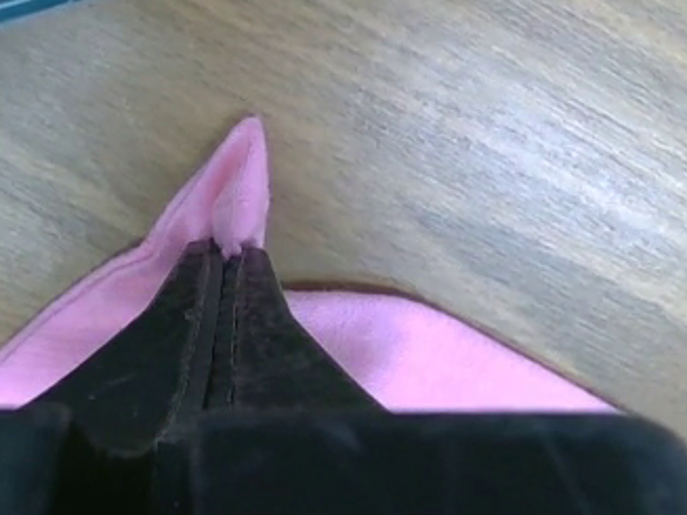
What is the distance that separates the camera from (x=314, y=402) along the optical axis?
8.0 centimetres

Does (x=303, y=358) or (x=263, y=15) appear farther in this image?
(x=263, y=15)

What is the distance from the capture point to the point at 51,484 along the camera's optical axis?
0.122ft

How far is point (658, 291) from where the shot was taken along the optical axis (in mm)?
168

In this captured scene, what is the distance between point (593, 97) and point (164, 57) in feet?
0.254

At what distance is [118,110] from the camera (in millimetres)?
139

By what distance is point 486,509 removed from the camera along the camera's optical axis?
3.4cm

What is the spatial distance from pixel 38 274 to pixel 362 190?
0.201 ft

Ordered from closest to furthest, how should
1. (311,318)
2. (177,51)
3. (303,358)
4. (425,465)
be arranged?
(425,465) → (303,358) → (177,51) → (311,318)

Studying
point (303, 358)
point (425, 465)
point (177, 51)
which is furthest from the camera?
point (177, 51)

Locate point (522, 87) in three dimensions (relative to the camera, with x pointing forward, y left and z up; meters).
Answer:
(0.149, -0.032, 0.031)

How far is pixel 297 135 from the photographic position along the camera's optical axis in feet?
0.478

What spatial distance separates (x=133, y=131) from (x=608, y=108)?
0.086m

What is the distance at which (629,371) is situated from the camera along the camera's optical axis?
0.173 meters

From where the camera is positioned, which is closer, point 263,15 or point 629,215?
point 263,15

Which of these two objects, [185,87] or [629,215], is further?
[629,215]

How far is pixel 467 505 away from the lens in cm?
3.4

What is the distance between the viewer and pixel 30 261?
14.6 centimetres

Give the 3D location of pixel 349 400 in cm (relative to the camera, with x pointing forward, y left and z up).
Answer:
(8.2, 0.0, -1.4)

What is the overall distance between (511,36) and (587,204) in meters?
0.036

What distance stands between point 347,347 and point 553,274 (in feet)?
0.137

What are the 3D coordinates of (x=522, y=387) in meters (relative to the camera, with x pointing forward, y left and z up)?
(0.169, -0.035, -0.025)

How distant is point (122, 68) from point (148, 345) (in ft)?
0.202
